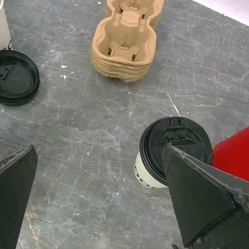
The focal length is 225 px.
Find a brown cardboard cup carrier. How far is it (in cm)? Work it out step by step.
Pixel: (126, 39)
Edge pixels: (95, 32), (156, 43)
Size in pixels = √((156 - 95)² + (43 - 32)²) = 62 px
Real size ≈ 10.5 cm
Distance from the camera = focal length · real size / size in pixels = 225 · 10.5 / 62 = 38.1 cm
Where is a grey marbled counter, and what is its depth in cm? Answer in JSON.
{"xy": [90, 119], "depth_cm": 40.2}
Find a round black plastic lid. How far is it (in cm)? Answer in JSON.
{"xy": [194, 147], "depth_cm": 27.0}
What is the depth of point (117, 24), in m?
0.40
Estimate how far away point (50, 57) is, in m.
0.45
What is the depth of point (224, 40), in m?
0.51
